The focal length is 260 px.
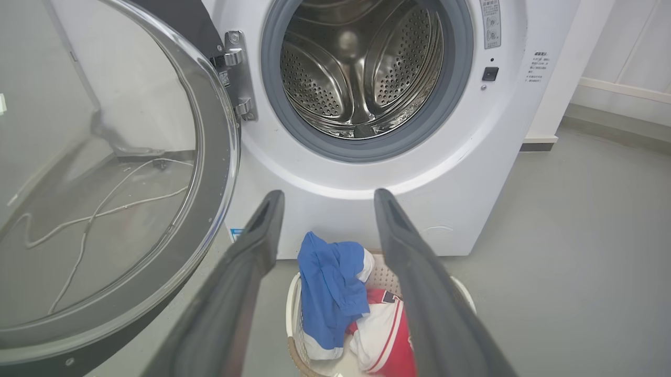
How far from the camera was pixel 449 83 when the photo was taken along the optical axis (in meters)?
0.433

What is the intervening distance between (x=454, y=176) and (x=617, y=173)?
106.0 cm

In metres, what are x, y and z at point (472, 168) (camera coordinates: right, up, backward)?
(0.276, 0.027, -0.507)

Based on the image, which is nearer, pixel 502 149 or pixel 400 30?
pixel 502 149

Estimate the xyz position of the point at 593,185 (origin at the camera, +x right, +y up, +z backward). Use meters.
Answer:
(1.013, -0.010, -0.954)

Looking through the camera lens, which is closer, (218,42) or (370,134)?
(218,42)

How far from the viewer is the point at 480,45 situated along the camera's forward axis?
39.6 centimetres

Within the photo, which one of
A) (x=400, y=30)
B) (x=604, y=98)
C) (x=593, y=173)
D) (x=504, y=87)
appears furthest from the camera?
(x=604, y=98)

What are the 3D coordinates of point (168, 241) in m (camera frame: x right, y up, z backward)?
(-0.209, -0.075, -0.322)

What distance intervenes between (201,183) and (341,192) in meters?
0.285

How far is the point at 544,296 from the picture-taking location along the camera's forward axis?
611 mm

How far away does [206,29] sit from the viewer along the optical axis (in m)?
0.324

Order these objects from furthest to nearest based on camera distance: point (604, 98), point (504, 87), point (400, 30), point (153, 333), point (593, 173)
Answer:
point (604, 98), point (593, 173), point (400, 30), point (153, 333), point (504, 87)

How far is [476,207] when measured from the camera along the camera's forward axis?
0.569m

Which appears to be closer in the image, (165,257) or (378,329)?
(165,257)

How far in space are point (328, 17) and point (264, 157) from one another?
17.48 inches

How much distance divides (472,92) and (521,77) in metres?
0.073

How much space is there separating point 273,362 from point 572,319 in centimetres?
67.2

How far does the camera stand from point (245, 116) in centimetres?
46.0

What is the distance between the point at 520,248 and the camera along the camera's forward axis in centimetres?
72.9

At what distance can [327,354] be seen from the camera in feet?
1.534

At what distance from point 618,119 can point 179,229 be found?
214.6cm

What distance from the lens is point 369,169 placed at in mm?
528
